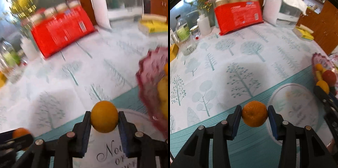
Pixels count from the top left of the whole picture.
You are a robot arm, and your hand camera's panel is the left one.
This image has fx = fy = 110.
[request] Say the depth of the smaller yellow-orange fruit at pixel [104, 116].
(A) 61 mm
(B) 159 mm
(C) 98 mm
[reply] (C) 98 mm
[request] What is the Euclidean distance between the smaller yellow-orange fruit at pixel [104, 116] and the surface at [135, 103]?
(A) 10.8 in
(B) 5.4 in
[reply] (B) 5.4 in
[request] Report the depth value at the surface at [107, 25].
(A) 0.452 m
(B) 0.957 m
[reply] (A) 0.452 m
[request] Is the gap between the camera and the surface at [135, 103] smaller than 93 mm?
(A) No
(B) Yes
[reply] (A) No
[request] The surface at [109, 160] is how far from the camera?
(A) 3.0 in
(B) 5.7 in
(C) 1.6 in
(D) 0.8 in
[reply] (B) 5.7 in
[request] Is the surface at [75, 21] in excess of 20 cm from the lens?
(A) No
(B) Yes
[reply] (B) Yes
